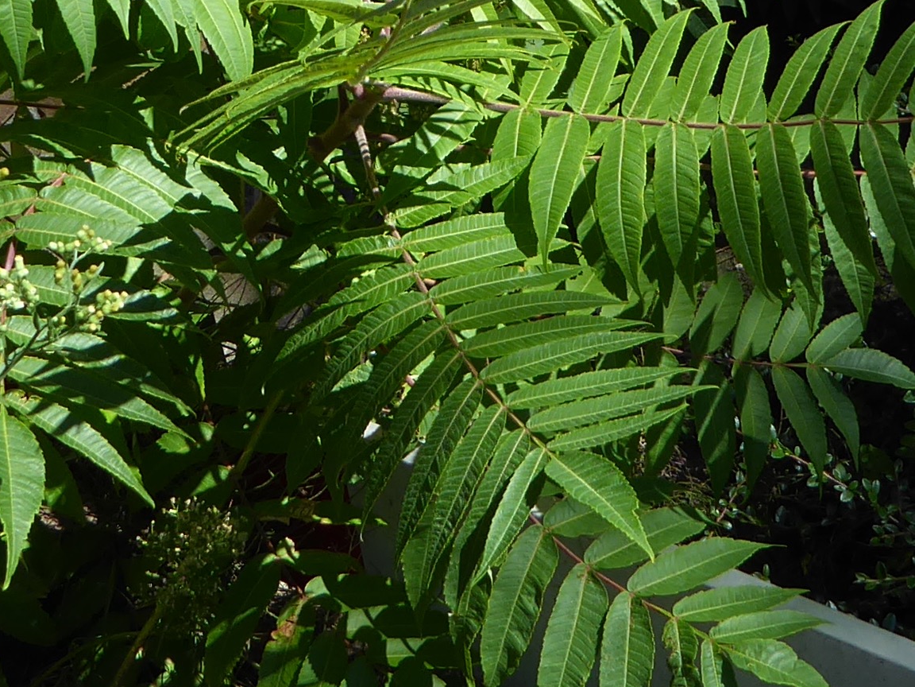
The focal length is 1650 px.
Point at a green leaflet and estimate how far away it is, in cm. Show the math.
Location: (452, 500)
Endpoints: (410, 596), (494, 407)
Span in pixels = sqrt((494 - 410)^2 + (596 - 407)^2) = 207 px
Real span: about 9.8 cm
Distance = focal length * real span / span in pixels = 1650 * 9.8 / 207 = 78.1 cm
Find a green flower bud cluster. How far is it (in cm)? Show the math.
Location: (188, 560)
Endpoints: (170, 625), (203, 502)
Span in pixels = sqrt((203 - 170)^2 + (625 - 502)^2) = 127 px
Real span: about 7.6 cm
Distance = focal length * real span / span in pixels = 1650 * 7.6 / 127 = 98.7 cm
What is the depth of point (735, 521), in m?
1.265
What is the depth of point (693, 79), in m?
0.879
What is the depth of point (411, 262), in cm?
87.5
